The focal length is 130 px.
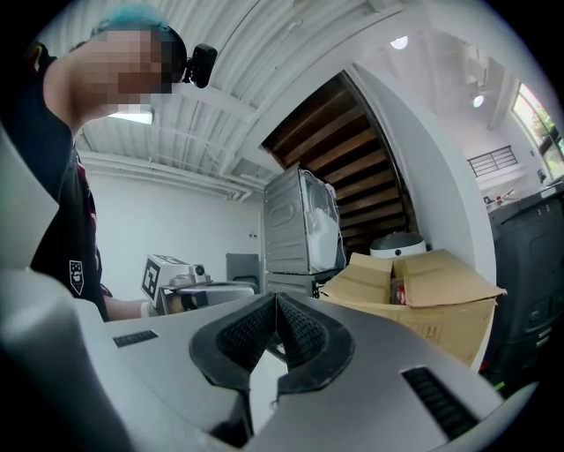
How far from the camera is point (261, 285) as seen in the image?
2374 millimetres

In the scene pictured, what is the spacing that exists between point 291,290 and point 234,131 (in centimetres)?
196.0

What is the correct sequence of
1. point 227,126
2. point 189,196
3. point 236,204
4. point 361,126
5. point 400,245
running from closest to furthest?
point 400,245 → point 361,126 → point 227,126 → point 189,196 → point 236,204

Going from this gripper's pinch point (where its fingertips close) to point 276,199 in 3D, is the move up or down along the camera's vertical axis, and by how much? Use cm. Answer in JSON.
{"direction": "up", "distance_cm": 27.4}

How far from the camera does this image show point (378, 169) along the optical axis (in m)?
1.40

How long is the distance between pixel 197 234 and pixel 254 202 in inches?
54.83

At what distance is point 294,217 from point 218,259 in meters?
1.78

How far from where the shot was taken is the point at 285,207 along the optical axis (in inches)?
41.44

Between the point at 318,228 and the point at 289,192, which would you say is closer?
the point at 318,228

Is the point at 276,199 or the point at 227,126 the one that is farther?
the point at 227,126

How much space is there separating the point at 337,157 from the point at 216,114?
5.177 ft

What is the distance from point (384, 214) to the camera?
170.9cm

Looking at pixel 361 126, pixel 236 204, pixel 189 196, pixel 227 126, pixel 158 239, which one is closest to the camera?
pixel 361 126

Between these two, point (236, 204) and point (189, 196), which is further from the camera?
point (236, 204)

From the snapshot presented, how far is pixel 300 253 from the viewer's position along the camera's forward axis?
0.88m

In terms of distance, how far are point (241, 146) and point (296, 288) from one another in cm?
171.2

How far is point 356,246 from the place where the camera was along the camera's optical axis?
2217mm

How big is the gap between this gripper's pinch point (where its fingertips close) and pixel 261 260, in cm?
265.1

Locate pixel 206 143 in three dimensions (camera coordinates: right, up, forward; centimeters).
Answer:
(-105.6, 113.9, 154.4)

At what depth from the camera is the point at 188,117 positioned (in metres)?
1.17

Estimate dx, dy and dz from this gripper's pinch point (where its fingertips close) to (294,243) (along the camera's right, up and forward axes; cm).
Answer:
(9.6, -7.6, 82.7)

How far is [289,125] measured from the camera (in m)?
1.45

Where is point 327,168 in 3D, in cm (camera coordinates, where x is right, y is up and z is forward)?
(60.3, 76.0, 165.0)

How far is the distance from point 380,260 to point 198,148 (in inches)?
99.96

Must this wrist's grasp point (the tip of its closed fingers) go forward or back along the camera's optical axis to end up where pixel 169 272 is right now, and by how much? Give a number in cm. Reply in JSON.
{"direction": "forward", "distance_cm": 4.7}

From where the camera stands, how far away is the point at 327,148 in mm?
1516

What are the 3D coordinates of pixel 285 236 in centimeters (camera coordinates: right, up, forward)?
(2.2, -8.5, 101.4)
